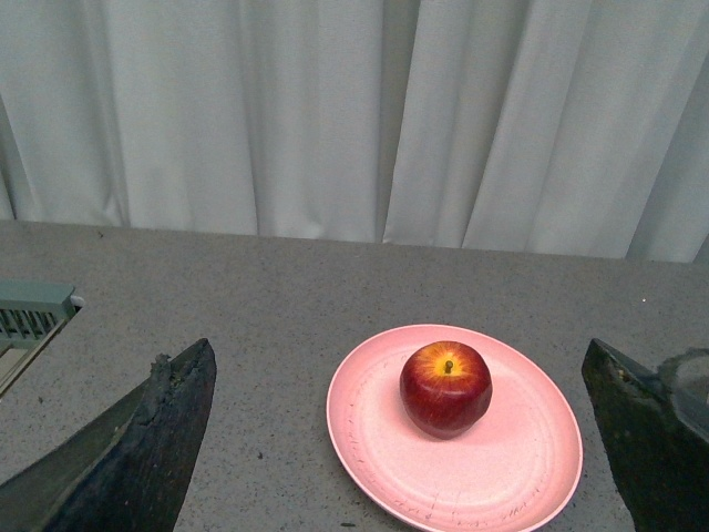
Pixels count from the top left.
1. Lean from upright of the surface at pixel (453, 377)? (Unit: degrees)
79
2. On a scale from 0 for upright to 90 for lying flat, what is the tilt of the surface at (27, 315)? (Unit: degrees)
0
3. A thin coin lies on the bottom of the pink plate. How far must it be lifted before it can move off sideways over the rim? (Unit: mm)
23
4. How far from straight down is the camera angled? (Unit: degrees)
58
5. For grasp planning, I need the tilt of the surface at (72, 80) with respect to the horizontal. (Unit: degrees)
89
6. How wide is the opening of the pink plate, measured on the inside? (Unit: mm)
203
